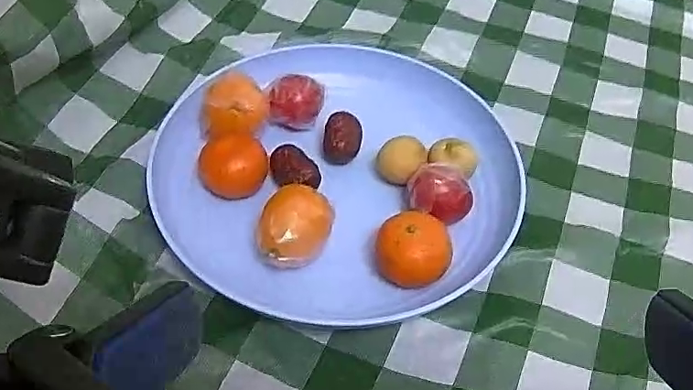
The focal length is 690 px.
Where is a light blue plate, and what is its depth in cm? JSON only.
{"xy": [396, 93], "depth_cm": 41.2}
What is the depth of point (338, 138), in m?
0.37
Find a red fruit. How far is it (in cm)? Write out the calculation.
Position in the image: (438, 189)
Endpoints: (411, 177), (471, 204)
Span in pixels = √((471 − 411)² + (204 − 177)²) = 66 px
Physical span ≈ 3.3 cm
Depth = focal length × physical span ÷ span in pixels = 690 × 3.3 ÷ 66 = 34.5 cm
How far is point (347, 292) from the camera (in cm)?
32.2
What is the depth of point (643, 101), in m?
0.45
